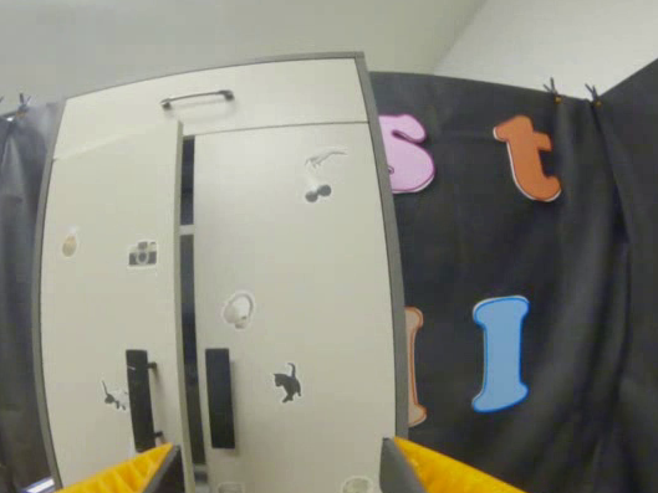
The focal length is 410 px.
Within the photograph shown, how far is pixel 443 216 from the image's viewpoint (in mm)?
926

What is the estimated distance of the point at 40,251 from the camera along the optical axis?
1.544 feet

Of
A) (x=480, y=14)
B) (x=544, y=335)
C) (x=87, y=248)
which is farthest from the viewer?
(x=480, y=14)

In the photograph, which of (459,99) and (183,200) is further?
(459,99)

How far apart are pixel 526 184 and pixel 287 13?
5.791 feet

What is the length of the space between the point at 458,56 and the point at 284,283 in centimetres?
239.4

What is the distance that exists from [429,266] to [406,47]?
2.11 metres

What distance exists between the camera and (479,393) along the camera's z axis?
0.87 m

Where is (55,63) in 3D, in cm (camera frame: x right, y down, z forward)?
(-156.1, -130.9, 175.0)

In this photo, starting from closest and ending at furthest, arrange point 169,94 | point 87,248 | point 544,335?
1. point 87,248
2. point 169,94
3. point 544,335

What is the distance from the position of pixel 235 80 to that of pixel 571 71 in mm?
1373

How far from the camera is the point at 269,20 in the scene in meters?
1.94

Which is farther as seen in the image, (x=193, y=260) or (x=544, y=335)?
(x=544, y=335)

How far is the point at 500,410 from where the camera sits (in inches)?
33.96

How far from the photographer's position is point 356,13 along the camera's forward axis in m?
1.97

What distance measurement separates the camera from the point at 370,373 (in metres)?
0.48

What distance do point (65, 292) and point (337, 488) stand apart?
47.8 cm

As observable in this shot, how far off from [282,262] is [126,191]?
23.4 centimetres

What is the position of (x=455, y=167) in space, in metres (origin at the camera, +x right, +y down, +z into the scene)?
(0.321, -0.229, 0.956)

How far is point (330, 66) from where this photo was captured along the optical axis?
607 millimetres

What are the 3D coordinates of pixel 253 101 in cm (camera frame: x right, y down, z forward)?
(-11.0, -25.8, 57.5)

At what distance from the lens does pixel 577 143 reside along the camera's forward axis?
1.02 m

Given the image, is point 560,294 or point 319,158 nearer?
point 319,158
